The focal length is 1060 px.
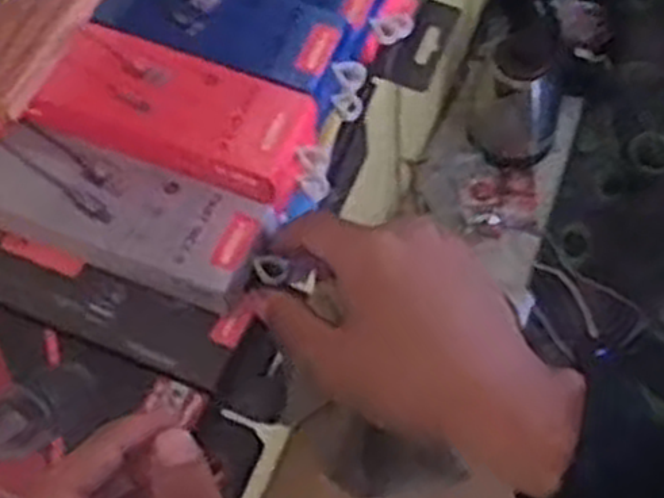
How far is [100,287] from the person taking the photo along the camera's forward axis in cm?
52.6

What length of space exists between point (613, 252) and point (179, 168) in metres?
1.273

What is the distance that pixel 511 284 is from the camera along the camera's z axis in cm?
166.7

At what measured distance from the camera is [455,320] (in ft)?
1.471

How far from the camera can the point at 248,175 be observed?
1.648 feet

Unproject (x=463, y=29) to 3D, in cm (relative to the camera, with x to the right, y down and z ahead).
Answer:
(23.1, -38.5, 181.1)

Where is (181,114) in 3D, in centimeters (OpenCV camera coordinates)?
(-7.0, -6.5, 51.0)

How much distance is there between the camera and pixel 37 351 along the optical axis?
0.517 m

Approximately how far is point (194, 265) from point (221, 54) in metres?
0.107

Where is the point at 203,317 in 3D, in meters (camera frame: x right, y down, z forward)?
(-0.059, 0.031, 0.520)

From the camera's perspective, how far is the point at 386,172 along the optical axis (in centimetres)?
149.2

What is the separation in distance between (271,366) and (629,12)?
5.472 ft

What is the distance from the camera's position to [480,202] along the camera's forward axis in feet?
5.728

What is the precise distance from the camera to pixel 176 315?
52.1 cm

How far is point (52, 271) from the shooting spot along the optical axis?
1.734 ft
